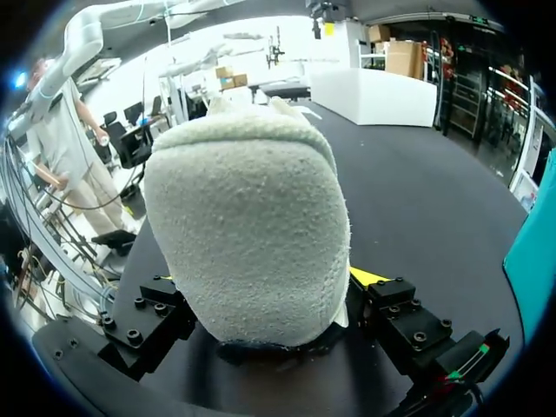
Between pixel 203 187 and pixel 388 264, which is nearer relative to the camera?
pixel 203 187

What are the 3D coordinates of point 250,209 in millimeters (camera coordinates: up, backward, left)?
(-1, -43, 7)

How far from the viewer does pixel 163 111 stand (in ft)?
5.61

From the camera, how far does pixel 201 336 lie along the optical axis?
9.4 cm

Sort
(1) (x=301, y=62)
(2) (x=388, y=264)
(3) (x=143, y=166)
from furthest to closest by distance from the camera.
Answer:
1. (1) (x=301, y=62)
2. (3) (x=143, y=166)
3. (2) (x=388, y=264)

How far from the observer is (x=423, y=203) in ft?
0.55

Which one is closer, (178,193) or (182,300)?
(178,193)

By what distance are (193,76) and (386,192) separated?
4.54 metres

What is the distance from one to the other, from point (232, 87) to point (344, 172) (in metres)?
4.19

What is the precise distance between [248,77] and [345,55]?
230.8cm

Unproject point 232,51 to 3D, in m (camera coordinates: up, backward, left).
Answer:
(1.890, -1.626, 0.579)

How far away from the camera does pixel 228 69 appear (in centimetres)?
307.3

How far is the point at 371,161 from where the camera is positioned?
245mm

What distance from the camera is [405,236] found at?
138 mm

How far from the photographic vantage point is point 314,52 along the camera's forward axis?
2850 millimetres

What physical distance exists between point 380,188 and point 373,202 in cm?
2.9

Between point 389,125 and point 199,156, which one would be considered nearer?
point 199,156

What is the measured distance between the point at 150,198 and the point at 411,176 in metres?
0.28

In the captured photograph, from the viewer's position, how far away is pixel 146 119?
1.32 metres

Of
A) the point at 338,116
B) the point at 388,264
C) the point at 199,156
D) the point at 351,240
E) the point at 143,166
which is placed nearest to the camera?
the point at 199,156

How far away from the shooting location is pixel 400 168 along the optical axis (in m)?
0.22

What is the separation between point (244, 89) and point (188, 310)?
4189 mm

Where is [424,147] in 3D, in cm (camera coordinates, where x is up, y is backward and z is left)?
(12.1, -28.3, -30.4)
